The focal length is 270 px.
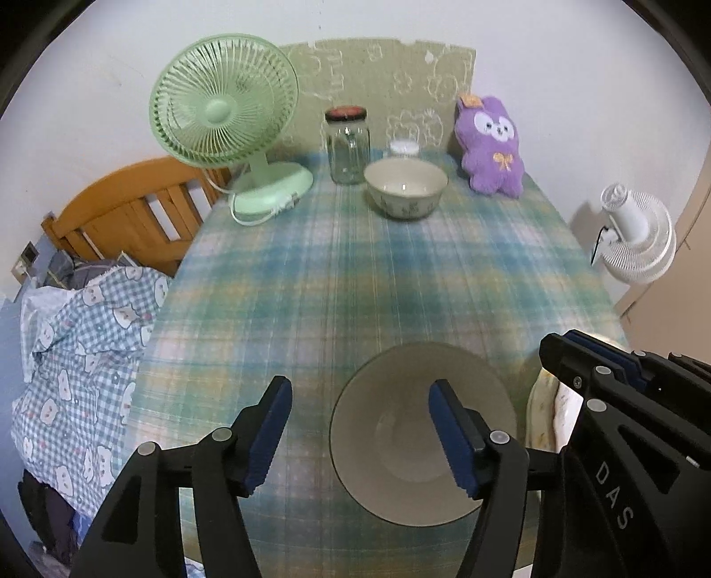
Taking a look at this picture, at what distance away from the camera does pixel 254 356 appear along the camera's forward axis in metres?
0.287

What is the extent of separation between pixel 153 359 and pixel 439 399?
356mm

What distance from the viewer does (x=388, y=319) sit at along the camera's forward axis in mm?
307

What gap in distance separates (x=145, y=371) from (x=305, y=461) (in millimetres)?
246

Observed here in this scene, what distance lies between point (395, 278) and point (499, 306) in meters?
0.137

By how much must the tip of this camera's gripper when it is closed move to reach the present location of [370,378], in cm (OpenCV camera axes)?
(0.8, 1.0, 4.6)

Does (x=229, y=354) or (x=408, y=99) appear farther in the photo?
(x=408, y=99)

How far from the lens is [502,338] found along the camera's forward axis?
28.4cm

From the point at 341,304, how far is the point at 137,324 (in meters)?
0.640

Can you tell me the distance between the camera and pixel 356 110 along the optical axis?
0.372m

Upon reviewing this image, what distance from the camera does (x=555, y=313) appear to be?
298mm

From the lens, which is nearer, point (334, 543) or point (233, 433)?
point (233, 433)

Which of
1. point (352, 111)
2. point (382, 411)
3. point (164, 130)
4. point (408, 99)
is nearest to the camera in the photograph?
point (382, 411)

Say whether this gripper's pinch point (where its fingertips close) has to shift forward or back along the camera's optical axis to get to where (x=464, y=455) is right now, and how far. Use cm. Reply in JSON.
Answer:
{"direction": "back", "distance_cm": 5.8}

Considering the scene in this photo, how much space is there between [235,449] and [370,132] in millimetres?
607

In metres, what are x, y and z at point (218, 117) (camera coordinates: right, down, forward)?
(-0.178, -0.246, 0.249)

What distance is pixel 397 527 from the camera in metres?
0.185

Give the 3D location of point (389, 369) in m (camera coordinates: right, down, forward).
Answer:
(0.021, 0.040, 0.180)

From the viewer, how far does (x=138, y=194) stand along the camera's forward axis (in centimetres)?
52.3

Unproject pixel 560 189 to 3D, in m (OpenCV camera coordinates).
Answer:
(0.569, -0.340, 0.559)

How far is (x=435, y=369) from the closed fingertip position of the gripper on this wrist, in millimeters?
72

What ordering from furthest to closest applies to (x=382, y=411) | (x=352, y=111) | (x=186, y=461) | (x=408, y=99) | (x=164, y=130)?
1. (x=408, y=99)
2. (x=352, y=111)
3. (x=164, y=130)
4. (x=382, y=411)
5. (x=186, y=461)

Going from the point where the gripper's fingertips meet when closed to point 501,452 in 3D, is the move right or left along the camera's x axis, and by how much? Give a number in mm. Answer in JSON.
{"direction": "right", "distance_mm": 42}

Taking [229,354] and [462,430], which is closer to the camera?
[462,430]

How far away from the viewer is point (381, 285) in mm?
335

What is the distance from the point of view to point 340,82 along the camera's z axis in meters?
0.400

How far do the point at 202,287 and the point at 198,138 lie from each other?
0.216 metres
